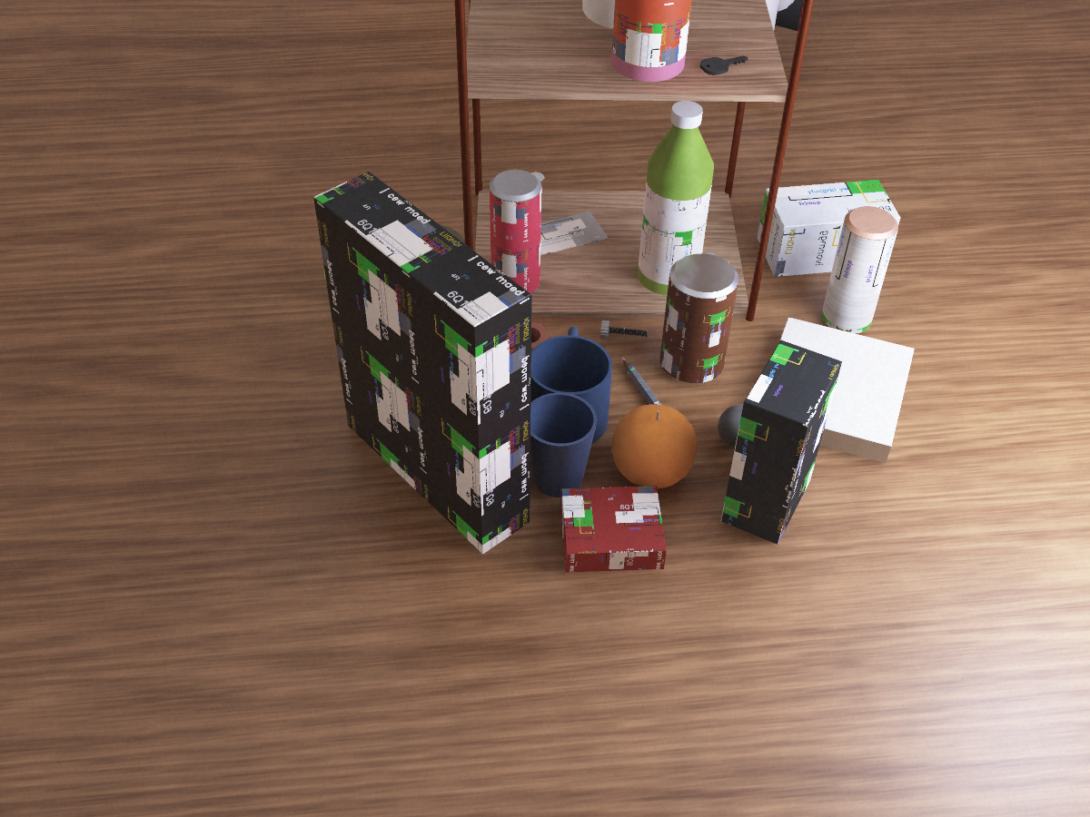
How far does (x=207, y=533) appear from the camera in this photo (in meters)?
1.08

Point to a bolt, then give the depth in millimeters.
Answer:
[619, 330], 1256 millimeters

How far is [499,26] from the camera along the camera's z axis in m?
1.17

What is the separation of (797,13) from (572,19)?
53.5 cm

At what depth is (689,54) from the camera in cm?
114.1

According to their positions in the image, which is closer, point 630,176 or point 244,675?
point 244,675

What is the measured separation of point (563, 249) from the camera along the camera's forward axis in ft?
4.45

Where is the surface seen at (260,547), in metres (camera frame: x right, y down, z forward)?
(-0.253, 0.124, 1.070)

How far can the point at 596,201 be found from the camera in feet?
4.66

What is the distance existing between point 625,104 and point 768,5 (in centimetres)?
21.7

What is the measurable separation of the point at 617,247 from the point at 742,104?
0.21 m

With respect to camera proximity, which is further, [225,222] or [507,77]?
[225,222]

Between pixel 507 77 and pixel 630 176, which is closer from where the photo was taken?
pixel 507 77

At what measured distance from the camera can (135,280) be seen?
1.32 m

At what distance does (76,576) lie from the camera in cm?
104.5

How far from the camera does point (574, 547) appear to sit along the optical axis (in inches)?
40.95

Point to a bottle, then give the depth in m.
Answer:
(675,198), 1.212 m

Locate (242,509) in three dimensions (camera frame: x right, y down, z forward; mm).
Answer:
(-277, 93, 1099)

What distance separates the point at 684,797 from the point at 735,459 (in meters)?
0.28
